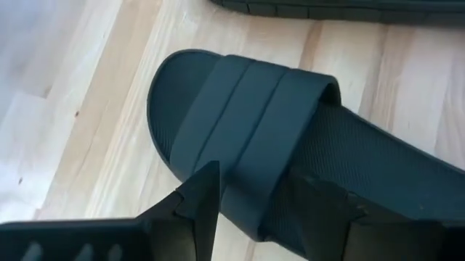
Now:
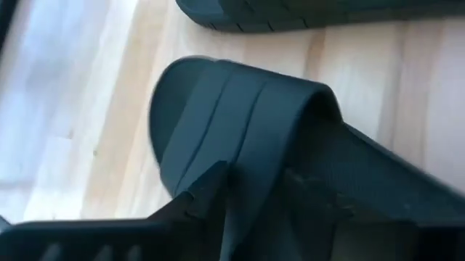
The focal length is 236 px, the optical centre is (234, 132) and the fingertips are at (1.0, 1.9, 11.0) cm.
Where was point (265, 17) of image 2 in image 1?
[276, 1]
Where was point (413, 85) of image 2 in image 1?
[388, 78]
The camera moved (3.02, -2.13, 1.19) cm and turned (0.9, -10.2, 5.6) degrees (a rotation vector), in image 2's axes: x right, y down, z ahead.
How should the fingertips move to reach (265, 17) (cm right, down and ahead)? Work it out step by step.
In image 1: (276, 1)
Lens distortion: small
Corrected for the turn = (276, 1) rotated by (-0.9, 10.2, -5.6) degrees = (307, -6)
Disparity in x = 307 − 265 = 42 px
Pixels from centre = 307 − 234 = 73 px
Depth = (focal length × move right − pixels from centre × move ahead) ÷ disparity = (236 × 3.02 − 73 × 1.19) ÷ 42 = (712.72 − 86.87) ÷ 42 = 625.85 ÷ 42 = 14.9 cm
Right of the camera = (x − centre x) × depth ÷ focal length = (265 − 234) × 14.9 ÷ 236 = 2.0 cm
Down from the camera = (y − centre y) × depth ÷ focal length = (17 − 132) × 14.9 ÷ 236 = -7.3 cm
From the fingertips = (right, down, depth) − fingertips = (2.0, -7.3, 14.9) − (1.0, 1.9, 11.0) = (1.0, -9.2, 3.9) cm
Between the fingers? no
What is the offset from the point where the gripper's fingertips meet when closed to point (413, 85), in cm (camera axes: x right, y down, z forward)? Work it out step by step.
In image 1: (388, 78)
Lens distortion: small
Corrected for the turn = (388, 78) rotated by (-0.9, 10.2, -5.6) degrees = (448, 55)
Disparity in x = 448 − 413 = 35 px
Pixels from centre = 448 − 234 = 214 px
Depth = (focal length × move right − pixels from centre × move ahead) ÷ disparity = (236 × 3.02 − 214 × 1.19) ÷ 35 = (712.72 − 254.66) ÷ 35 = 458.06 ÷ 35 = 13.1 cm
Right of the camera ≈ 10.1 cm
Down from the camera ≈ -2.6 cm
From the fingertips = (right, down, depth) − fingertips = (10.1, -2.6, 13.1) − (1.0, 1.9, 11.0) = (9.1, -4.5, 2.1) cm
Between the fingers? no
